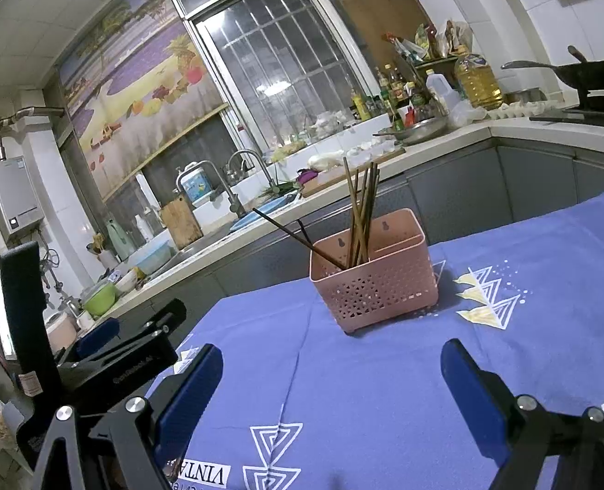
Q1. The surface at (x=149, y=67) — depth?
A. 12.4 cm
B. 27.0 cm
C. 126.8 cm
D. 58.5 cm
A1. C

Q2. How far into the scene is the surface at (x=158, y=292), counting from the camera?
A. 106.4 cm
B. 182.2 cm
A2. A

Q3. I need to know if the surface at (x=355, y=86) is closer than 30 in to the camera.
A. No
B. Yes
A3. A

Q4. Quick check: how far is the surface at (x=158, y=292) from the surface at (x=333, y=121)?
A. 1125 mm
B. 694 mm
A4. A

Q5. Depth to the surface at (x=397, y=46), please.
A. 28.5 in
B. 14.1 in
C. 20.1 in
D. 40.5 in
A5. D

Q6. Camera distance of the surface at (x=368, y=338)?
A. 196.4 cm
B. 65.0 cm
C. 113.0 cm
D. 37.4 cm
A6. D

